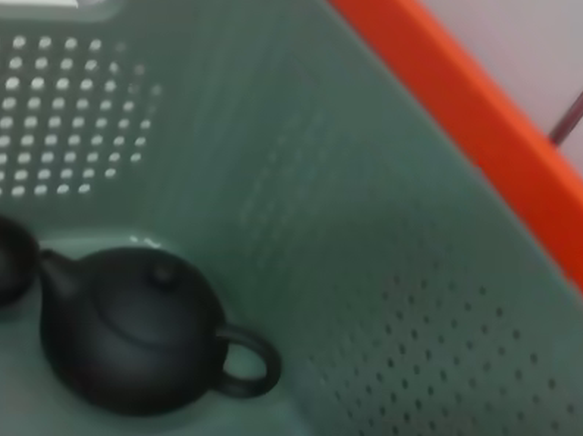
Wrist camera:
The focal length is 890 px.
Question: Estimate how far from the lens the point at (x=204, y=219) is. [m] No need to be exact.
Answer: 0.45 m

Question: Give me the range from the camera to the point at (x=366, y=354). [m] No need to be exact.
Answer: 0.38 m

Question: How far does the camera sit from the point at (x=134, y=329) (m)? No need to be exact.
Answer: 0.37 m

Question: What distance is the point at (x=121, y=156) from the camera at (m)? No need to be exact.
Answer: 0.42 m

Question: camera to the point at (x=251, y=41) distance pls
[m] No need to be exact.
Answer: 0.39 m

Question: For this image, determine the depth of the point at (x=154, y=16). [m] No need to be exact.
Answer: 0.37 m

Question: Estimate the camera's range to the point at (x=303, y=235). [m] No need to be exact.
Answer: 0.40 m

